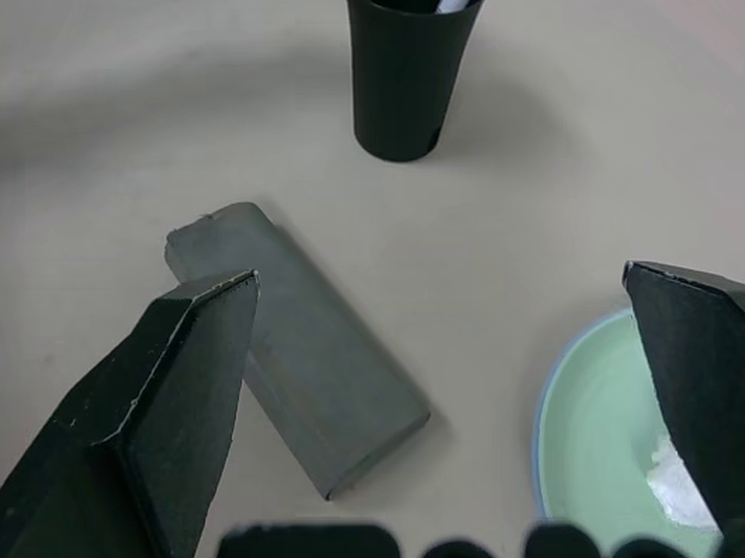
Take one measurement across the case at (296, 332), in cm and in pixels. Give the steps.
Physical size: about 15.3 cm
Edge pixels: (215, 212), (382, 459)
Size in the image = sqrt((382 - 215)^2 + (459 - 212)^2) = 298 px
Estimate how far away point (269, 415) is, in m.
0.253
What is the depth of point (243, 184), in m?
0.344
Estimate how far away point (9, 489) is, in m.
0.055
